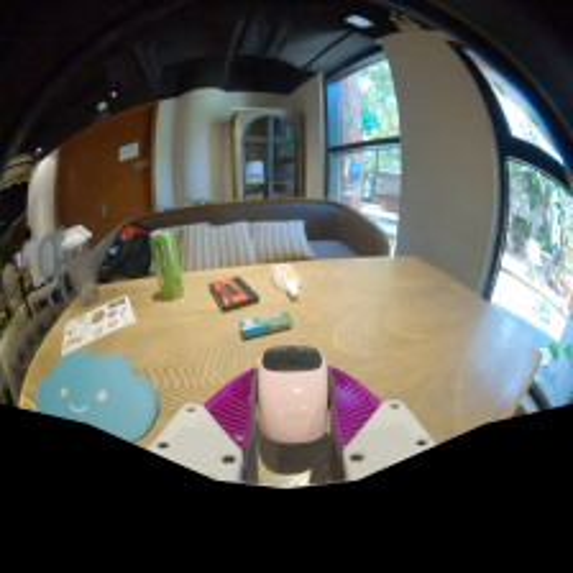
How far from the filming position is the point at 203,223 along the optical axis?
4.587 feet

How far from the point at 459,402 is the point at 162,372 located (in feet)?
1.371

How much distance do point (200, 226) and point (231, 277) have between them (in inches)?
36.92

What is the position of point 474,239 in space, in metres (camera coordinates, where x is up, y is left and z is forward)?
(0.225, -0.904, 0.765)

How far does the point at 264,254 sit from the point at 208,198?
1807 mm

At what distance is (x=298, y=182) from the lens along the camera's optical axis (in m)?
2.573

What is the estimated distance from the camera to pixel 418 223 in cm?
112.3

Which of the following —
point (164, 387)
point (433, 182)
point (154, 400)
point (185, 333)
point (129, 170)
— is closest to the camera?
point (154, 400)

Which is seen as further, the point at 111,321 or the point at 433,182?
the point at 433,182

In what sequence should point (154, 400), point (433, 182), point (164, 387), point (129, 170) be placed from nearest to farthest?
point (154, 400), point (164, 387), point (433, 182), point (129, 170)

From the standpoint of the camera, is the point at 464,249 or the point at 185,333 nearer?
the point at 185,333

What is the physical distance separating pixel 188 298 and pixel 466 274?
46.82 inches

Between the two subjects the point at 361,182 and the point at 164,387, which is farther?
the point at 361,182

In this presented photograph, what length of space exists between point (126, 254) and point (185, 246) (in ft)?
1.330

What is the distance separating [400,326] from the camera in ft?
1.201

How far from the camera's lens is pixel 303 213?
1477mm

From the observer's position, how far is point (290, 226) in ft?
4.539

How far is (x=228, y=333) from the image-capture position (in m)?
0.356

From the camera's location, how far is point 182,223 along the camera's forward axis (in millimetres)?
1382

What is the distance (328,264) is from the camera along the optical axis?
2.081ft

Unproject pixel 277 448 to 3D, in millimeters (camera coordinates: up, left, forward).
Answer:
(-165, 10, 182)

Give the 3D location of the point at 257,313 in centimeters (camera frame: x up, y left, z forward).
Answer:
(-5.1, 5.6, 41.4)

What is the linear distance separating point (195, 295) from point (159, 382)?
25.1cm
